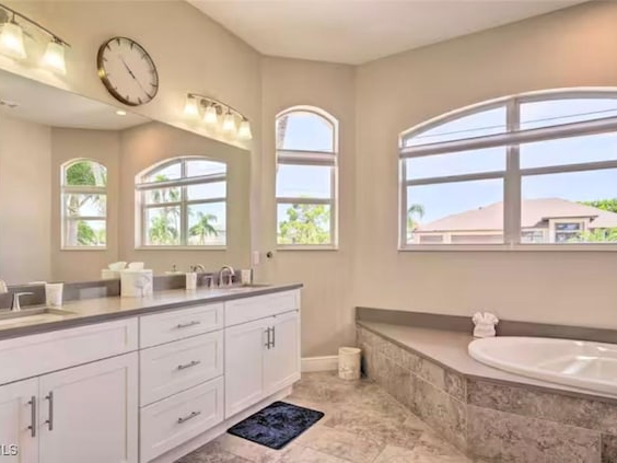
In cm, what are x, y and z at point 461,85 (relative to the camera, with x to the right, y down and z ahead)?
(135, -129, 352)

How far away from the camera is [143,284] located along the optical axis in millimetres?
2365

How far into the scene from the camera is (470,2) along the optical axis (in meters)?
3.00

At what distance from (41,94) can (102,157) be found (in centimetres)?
45

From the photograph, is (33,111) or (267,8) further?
(267,8)

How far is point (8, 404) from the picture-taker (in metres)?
1.36

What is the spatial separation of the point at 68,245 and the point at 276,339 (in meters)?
1.53

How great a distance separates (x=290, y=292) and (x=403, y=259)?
1.25m

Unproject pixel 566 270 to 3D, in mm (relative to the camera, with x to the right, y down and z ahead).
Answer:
(1964, 301, 3065)

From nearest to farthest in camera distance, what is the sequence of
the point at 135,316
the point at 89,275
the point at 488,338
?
the point at 135,316 → the point at 89,275 → the point at 488,338

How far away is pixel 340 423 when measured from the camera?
269cm

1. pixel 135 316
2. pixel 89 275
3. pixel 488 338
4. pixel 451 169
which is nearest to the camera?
pixel 135 316

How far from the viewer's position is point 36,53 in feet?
6.33

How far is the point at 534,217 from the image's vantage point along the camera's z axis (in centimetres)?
325

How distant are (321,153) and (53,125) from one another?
242 cm

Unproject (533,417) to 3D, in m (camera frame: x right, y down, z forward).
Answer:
(1.20, 0.99, 2.14)

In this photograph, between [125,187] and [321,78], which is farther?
[321,78]

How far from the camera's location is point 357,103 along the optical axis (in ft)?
13.1

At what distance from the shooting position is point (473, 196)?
354cm

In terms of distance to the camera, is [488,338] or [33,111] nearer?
[33,111]

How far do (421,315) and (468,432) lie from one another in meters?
1.41

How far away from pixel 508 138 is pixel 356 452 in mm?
2710

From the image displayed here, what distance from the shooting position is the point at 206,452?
7.41 ft
